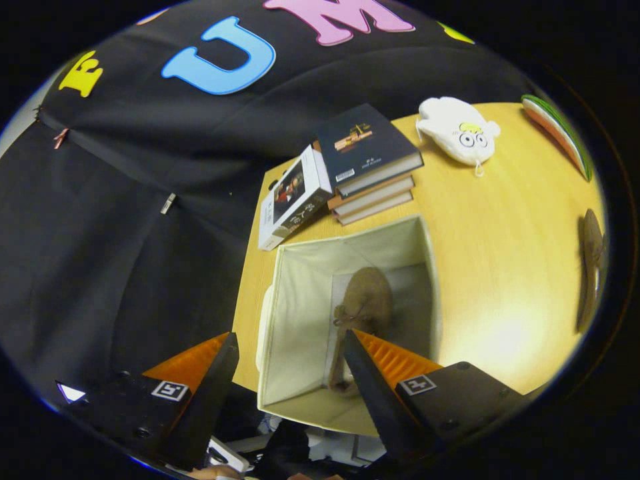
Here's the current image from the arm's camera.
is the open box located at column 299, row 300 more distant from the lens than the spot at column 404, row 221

Yes

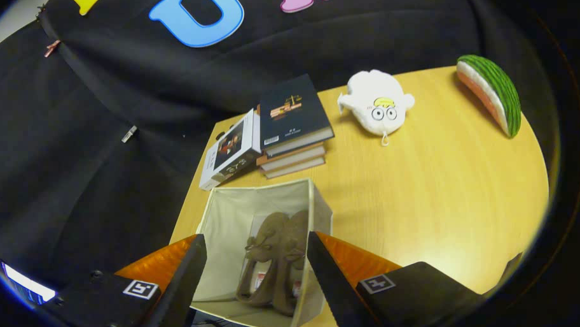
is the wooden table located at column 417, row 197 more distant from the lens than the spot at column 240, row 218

No

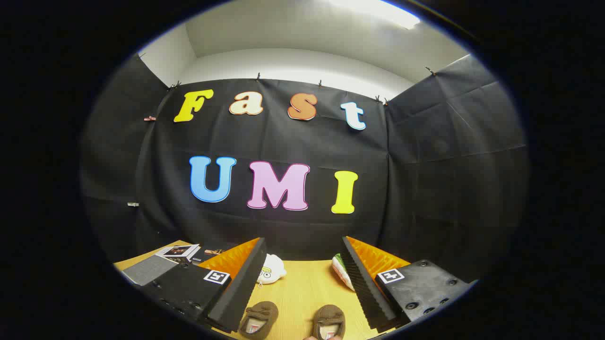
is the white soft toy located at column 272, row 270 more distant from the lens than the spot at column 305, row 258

No

